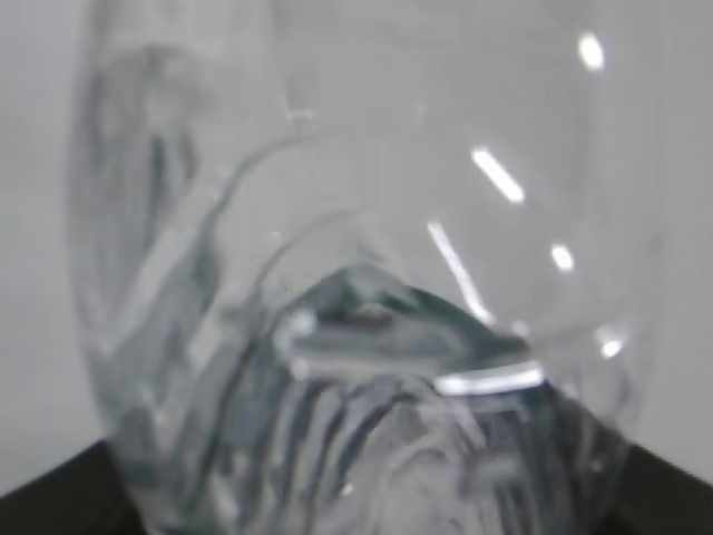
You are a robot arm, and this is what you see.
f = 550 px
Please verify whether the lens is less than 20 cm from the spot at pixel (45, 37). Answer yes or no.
no

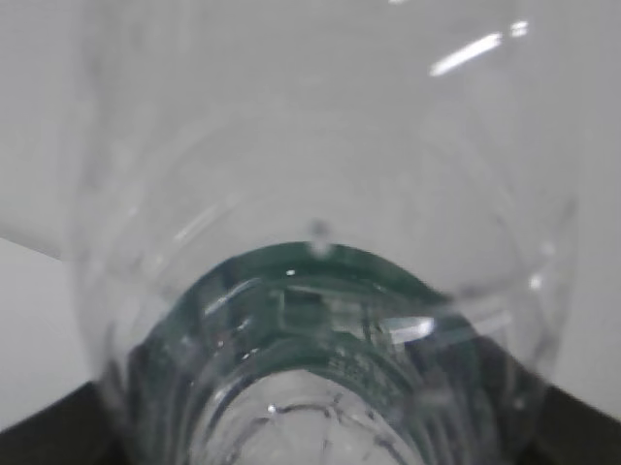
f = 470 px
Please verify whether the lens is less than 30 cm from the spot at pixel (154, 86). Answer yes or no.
no

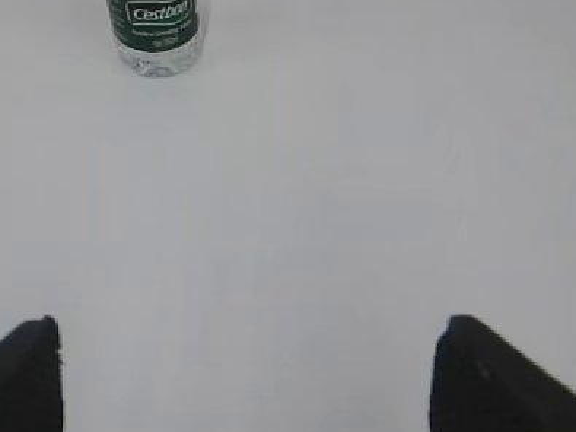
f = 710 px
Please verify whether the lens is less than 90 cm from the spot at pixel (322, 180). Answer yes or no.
yes

